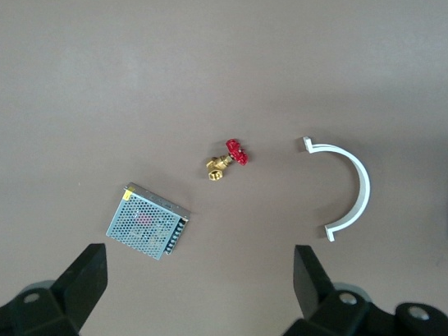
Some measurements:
To be level with the red-handled brass valve near (216, 165), the gripper must still advance 40 centimeters.
From the hand's current position, the red valve near (236, 151) is to the right.
In the camera picture, the vertical way to aim at the red valve near (236, 151) is up.
The red valve near (236, 151) has a depth from the camera of 55 centimeters.
